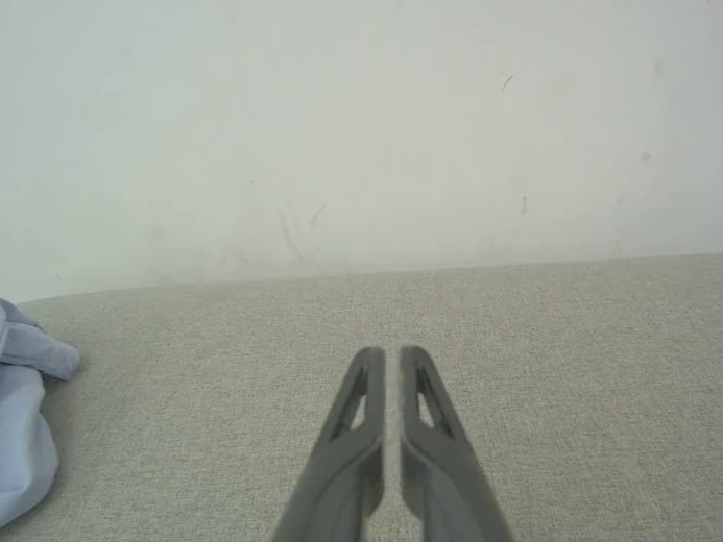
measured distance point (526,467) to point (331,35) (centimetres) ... 40
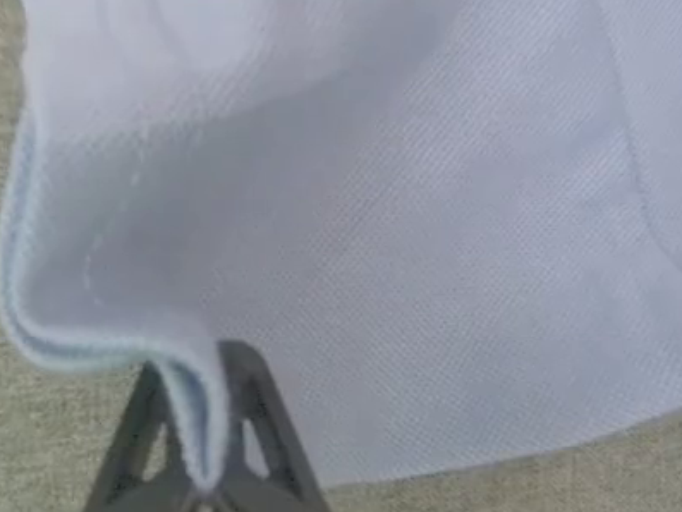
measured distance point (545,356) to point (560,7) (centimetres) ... 6
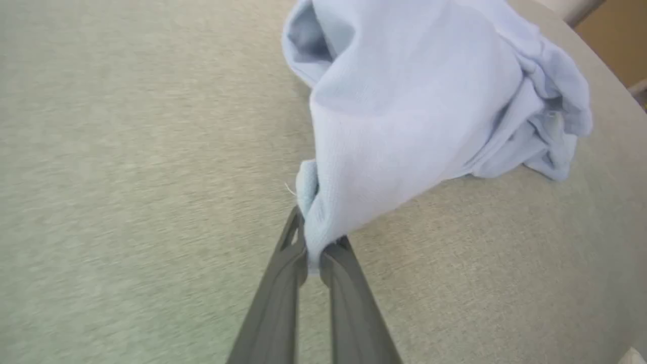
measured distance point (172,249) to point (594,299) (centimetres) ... 33
